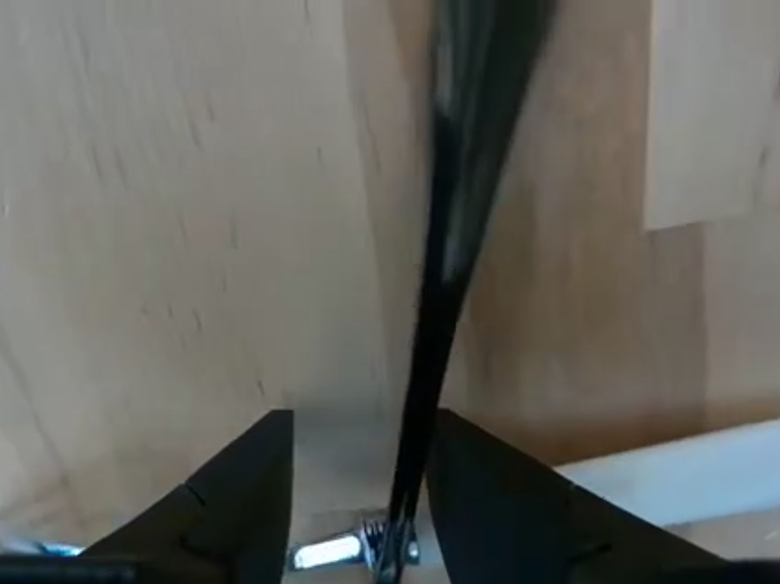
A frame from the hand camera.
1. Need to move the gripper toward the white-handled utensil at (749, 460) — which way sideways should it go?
right
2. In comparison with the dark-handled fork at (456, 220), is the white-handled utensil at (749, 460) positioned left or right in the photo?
right
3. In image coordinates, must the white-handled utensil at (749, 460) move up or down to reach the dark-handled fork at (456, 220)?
up
